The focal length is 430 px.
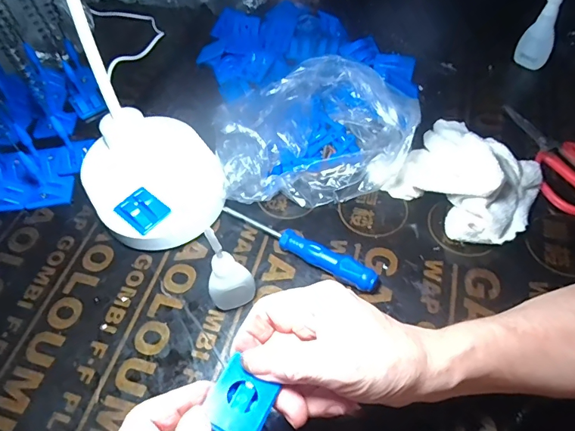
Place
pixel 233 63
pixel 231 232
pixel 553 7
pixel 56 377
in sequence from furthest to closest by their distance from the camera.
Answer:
pixel 233 63 > pixel 553 7 > pixel 231 232 > pixel 56 377

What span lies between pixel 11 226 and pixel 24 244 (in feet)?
0.101

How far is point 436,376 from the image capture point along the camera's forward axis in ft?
0.825

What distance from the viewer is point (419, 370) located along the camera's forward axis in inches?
9.70

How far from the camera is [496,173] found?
0.341 metres

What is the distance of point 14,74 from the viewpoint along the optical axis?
0.500 meters

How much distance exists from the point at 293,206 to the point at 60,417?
251 mm

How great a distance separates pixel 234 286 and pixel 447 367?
15.7cm

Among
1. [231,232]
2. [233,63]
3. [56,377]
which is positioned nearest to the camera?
[56,377]

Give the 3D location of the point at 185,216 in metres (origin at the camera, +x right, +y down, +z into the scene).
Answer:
(-0.095, 0.001, 0.400)

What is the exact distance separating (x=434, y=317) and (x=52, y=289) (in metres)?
0.325

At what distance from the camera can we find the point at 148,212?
376 mm

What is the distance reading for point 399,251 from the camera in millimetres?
375

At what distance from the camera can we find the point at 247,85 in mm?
496

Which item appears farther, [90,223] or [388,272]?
[90,223]

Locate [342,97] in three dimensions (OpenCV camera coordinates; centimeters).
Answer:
(6.0, -12.9, 46.4)

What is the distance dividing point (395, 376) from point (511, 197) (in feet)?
0.705

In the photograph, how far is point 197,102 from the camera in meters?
0.502

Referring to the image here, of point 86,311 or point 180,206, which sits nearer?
point 86,311

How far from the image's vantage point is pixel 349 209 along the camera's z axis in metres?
0.404

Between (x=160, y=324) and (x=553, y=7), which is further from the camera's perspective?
(x=553, y=7)

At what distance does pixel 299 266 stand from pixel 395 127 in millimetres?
175

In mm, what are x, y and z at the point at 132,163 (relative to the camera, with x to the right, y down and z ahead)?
(-153, -51, 421)
